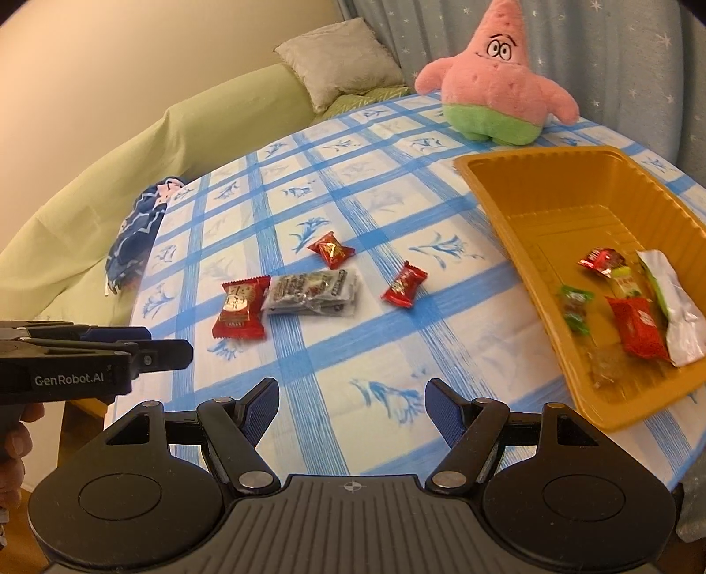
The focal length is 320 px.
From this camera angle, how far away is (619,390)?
17.1cm

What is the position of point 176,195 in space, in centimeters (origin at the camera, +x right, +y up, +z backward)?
(-39.2, 24.5, -63.4)

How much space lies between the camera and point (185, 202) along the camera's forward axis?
0.58 meters

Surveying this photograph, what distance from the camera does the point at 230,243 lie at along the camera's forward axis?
1.395 ft

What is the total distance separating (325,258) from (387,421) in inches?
7.02

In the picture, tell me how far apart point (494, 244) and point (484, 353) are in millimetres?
127

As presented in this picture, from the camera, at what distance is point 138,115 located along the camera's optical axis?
115.9 centimetres

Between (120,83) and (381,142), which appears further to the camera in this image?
(120,83)

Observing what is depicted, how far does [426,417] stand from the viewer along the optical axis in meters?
0.21

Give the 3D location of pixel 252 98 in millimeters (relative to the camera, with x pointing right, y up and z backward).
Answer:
(-435, 910, -1196)

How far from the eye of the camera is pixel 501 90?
1.123ft

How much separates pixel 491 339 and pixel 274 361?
17.9cm

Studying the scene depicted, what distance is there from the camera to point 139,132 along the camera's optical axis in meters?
1.21

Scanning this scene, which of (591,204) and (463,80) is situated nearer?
(591,204)

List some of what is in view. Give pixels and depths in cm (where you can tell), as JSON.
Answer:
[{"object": "large red snack packet", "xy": [242, 307], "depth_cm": 29.0}, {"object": "clear grey packet", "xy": [312, 292]}, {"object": "pink star-shaped plush toy", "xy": [494, 75], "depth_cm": 33.6}, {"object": "orange plastic tray", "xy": [498, 207]}]

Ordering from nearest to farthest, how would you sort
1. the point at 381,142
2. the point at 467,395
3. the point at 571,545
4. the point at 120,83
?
1. the point at 571,545
2. the point at 467,395
3. the point at 381,142
4. the point at 120,83

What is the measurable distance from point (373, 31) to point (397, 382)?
1595 millimetres

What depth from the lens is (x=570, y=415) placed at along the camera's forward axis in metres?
0.07
